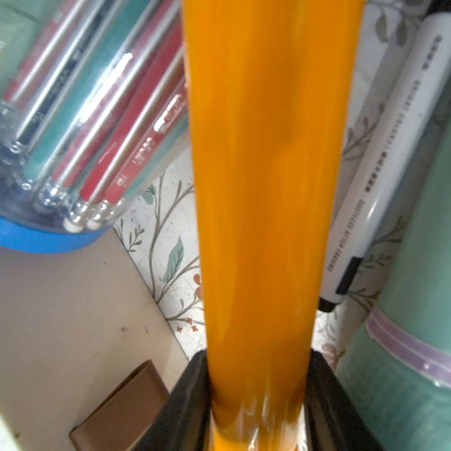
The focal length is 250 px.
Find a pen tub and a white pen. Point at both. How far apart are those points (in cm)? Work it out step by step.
Pen tub: at (59, 126), depth: about 8.8 cm
White pen: at (445, 27), depth: about 8.0 cm
Gap across the image: about 13.2 cm
Depth gap = 8.8 - 8.0 = 0.8 cm
Distance = sqrt(gap across the image^2 + depth gap^2) = sqrt(13.2^2 + 0.8^2) = 13.2 cm
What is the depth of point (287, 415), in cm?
7.5
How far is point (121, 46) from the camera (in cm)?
7.8
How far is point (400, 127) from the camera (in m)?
0.093
